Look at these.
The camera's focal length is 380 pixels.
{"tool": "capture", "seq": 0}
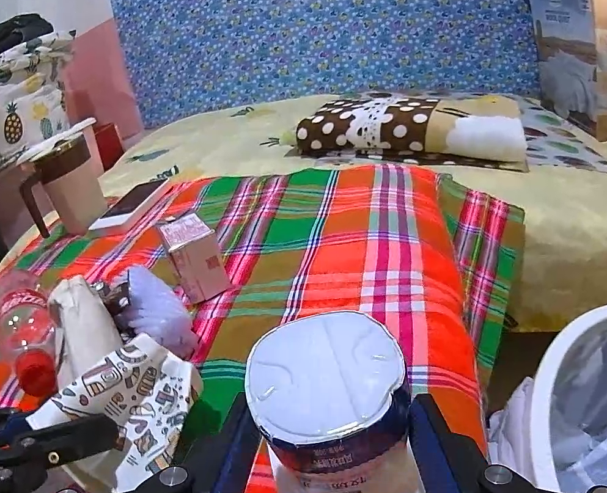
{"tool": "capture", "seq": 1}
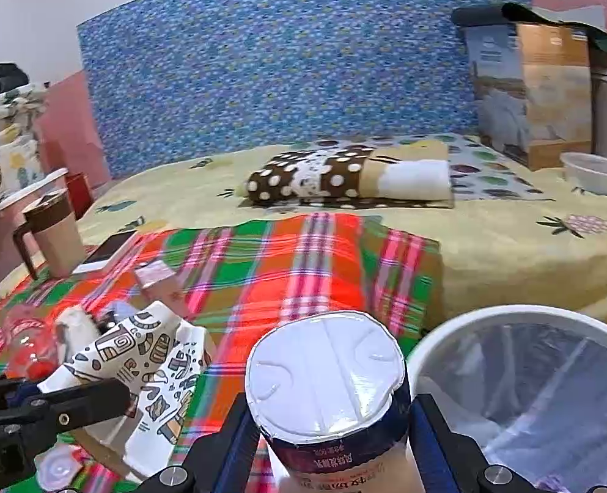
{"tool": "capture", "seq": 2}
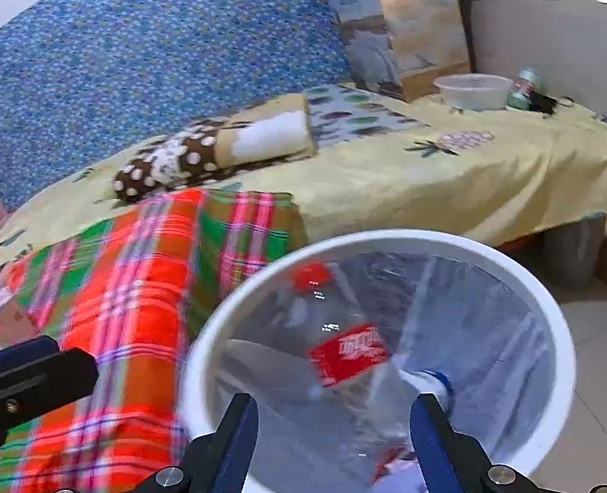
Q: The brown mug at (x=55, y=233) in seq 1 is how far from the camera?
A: 20.2 inches
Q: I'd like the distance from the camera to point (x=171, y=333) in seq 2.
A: 11.2 inches
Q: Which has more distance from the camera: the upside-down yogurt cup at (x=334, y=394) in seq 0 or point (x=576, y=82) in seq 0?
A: point (x=576, y=82) in seq 0
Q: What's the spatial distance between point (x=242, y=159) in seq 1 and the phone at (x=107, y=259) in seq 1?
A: 36.8 inches
